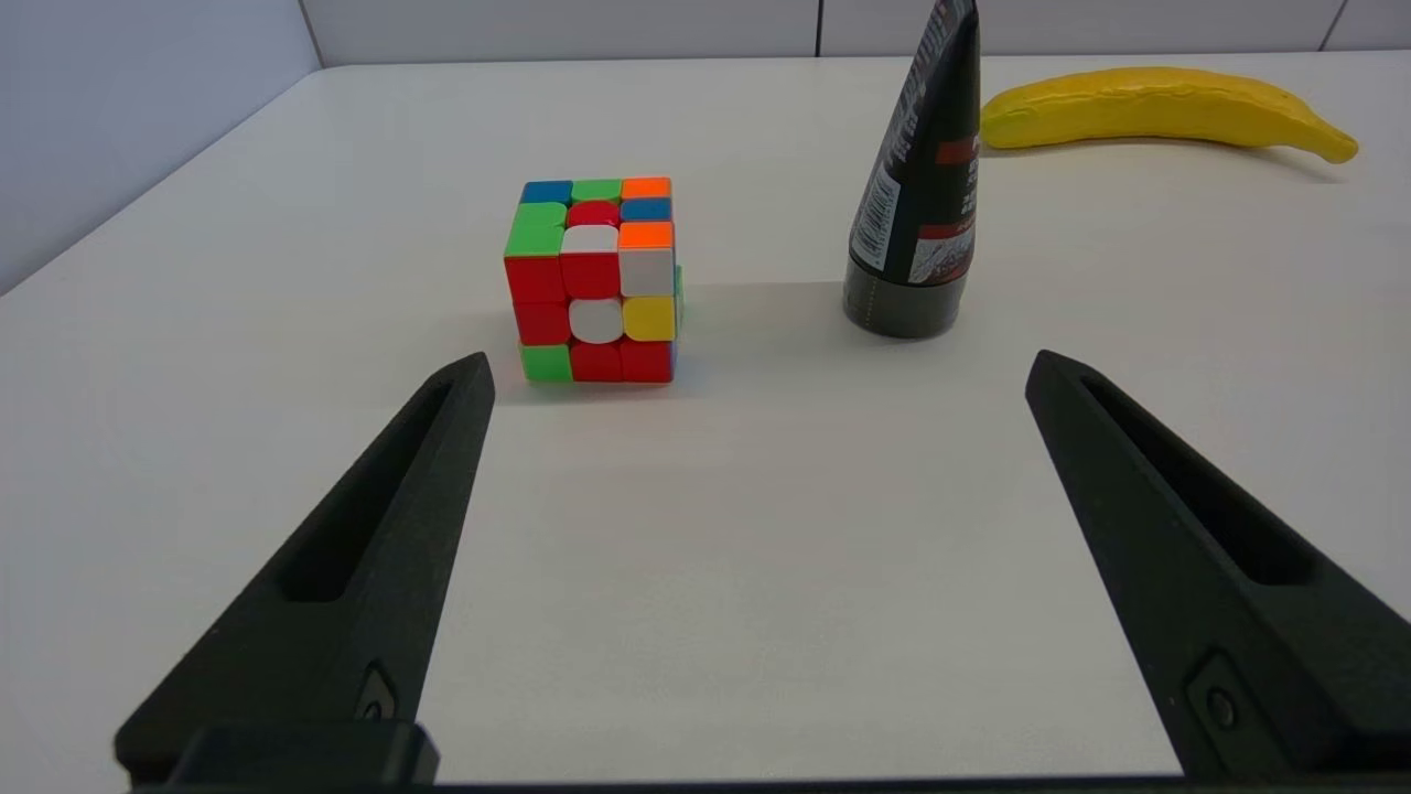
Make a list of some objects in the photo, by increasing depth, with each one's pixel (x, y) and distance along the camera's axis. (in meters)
- colorful rubik's cube: [593, 274], 0.234 m
- black plastic tube: [912, 236], 0.251 m
- yellow banana: [1146, 102], 0.412 m

